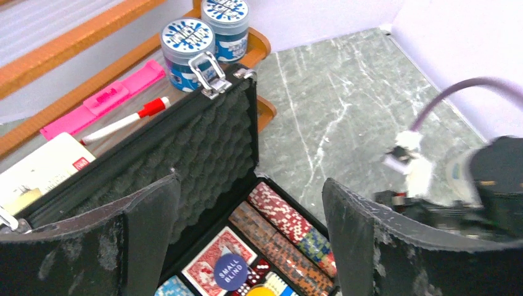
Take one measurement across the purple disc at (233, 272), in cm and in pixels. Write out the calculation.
Actual size ~ 4.6 cm
Endpoints: (214, 272), (247, 272)
Apparent size = 247 - 214 = 33 px
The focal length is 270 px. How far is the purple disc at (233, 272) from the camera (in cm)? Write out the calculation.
Distance from the camera = focal length * actual size / apparent size = 270 * 4.6 / 33 = 37.6 cm
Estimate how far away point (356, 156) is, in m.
0.531
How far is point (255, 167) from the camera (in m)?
0.438
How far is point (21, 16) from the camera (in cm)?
22.4
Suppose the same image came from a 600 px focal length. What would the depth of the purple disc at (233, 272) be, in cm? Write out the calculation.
Distance from the camera = focal length * actual size / apparent size = 600 * 4.6 / 33 = 83.6 cm
